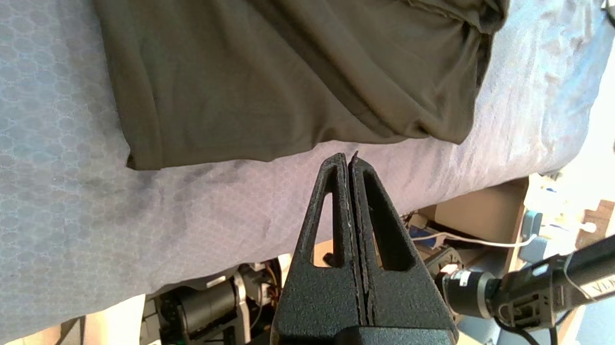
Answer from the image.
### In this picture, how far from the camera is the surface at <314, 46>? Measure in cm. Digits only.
25.8

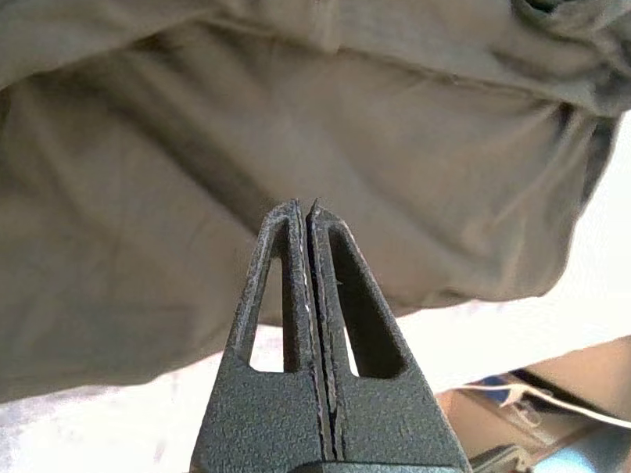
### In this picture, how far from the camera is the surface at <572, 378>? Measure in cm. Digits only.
132.1

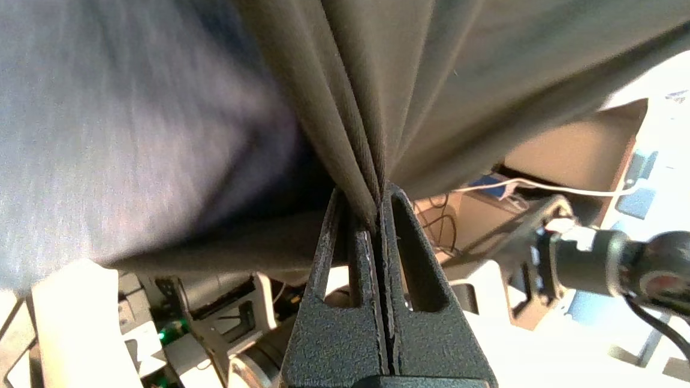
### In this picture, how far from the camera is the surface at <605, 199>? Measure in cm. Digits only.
115.8

